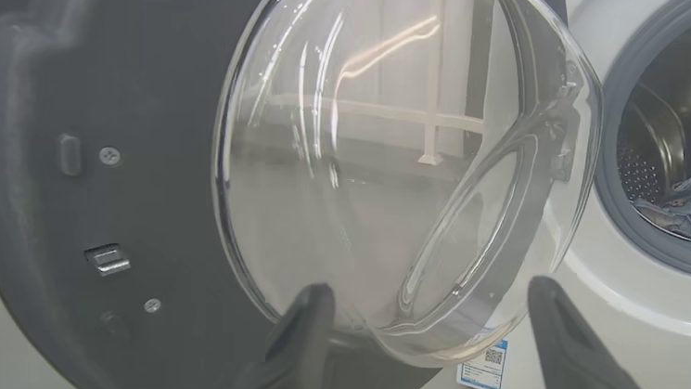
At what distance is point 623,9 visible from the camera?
44.3 cm

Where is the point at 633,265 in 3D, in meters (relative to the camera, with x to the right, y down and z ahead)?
(0.364, 0.089, 0.508)

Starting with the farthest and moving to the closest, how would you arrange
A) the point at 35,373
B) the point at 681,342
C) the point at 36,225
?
the point at 35,373 → the point at 681,342 → the point at 36,225

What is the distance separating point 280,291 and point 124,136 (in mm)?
116

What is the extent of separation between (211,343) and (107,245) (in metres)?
0.082

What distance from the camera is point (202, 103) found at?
9.44 inches

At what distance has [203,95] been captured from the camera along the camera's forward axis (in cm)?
23.9

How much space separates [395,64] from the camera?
11.31 inches

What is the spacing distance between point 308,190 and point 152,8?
111 mm

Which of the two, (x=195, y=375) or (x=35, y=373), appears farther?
(x=35, y=373)

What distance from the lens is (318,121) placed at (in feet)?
0.881

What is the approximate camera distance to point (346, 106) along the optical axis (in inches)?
10.84

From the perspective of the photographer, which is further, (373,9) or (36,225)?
(373,9)

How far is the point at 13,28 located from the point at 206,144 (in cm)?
8.1

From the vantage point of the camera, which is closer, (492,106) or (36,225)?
(36,225)

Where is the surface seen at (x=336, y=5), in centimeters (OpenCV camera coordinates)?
(-0.3, -10.2, 26.3)

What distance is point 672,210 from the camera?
0.551 meters

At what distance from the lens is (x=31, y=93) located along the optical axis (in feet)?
0.665

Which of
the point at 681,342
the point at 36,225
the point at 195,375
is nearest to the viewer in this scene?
the point at 36,225

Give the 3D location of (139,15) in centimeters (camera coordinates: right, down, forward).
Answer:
(-8.3, -7.4, 21.7)

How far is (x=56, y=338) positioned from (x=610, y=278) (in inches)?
22.08

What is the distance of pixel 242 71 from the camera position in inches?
9.74

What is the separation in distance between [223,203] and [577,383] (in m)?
0.216
